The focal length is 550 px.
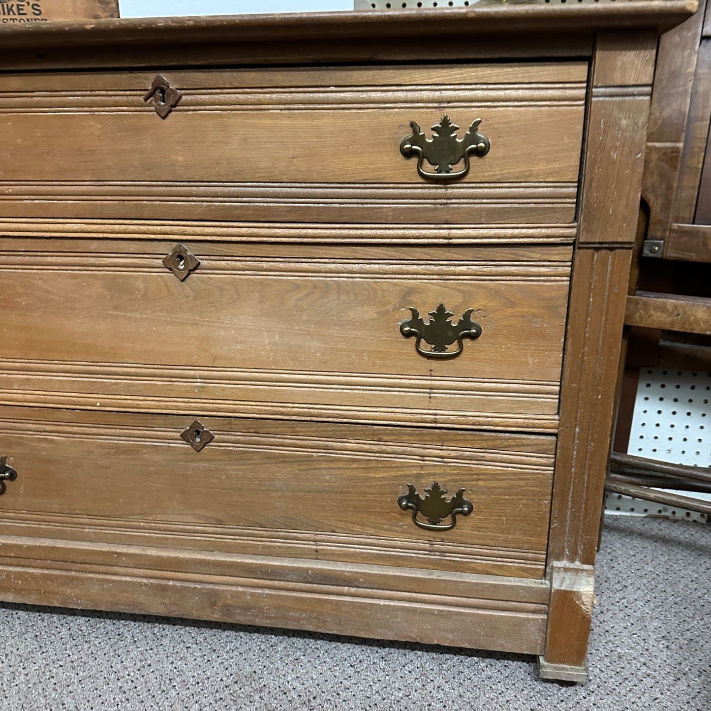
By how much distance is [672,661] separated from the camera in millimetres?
1031

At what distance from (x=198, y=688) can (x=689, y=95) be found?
1.46 metres

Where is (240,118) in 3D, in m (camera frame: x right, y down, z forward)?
(-0.17, -0.35, 0.82)

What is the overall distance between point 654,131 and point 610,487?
0.77 meters

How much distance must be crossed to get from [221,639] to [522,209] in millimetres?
964

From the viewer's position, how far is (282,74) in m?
0.80

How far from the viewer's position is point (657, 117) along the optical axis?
44.3 inches

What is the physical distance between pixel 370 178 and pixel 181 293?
1.17 feet

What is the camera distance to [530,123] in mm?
768

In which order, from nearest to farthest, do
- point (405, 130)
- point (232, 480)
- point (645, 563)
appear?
point (405, 130)
point (232, 480)
point (645, 563)

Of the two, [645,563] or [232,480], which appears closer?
[232,480]

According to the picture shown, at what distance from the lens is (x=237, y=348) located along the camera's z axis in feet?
3.01

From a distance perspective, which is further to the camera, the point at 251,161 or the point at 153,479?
the point at 153,479

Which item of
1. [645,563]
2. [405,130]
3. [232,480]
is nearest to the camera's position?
[405,130]

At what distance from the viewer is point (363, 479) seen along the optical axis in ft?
3.12

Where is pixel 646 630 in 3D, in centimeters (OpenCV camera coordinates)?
(58, 55, 110)

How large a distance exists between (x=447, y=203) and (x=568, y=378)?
0.32 meters

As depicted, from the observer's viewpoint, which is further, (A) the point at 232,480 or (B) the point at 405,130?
(A) the point at 232,480

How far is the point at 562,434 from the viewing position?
0.87 meters

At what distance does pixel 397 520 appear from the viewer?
96cm

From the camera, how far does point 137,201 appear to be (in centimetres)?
88

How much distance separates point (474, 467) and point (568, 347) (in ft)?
0.81

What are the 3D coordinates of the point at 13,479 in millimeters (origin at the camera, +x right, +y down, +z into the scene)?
(-648, 234, 1048)
